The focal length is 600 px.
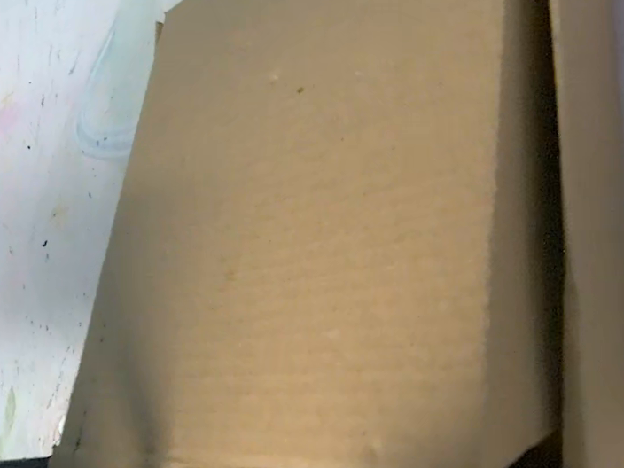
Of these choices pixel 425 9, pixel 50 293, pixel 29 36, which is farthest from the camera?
pixel 29 36

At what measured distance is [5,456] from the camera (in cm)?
43.0

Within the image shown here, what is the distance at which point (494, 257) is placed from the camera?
104 millimetres

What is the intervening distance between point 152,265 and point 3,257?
34.0 centimetres

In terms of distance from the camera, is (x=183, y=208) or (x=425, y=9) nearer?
(x=425, y=9)

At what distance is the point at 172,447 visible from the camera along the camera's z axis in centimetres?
14.8

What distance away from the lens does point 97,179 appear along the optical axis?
1.259 feet

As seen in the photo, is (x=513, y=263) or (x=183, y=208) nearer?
(x=513, y=263)

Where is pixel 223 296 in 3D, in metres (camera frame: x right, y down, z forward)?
(-0.021, 0.016, 0.154)

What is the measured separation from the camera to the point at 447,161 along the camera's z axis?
11.7cm

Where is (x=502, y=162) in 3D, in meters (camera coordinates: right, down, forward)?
(0.036, -0.012, 0.111)

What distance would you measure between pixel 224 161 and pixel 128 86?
22.3 cm

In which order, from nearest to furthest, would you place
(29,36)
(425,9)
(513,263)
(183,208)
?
(513,263) → (425,9) → (183,208) → (29,36)

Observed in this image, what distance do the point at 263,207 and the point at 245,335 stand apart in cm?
3.1

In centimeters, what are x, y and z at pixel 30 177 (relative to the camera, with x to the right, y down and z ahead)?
(-19.3, -3.3, 45.6)

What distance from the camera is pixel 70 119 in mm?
421

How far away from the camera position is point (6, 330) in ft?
1.485

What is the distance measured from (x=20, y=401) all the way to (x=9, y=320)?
0.058 m

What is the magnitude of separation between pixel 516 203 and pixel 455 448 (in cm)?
4.5

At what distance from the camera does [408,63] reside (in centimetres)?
13.5

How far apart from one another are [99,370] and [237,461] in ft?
0.246

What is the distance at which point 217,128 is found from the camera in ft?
0.603

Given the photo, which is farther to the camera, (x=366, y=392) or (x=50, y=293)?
(x=50, y=293)
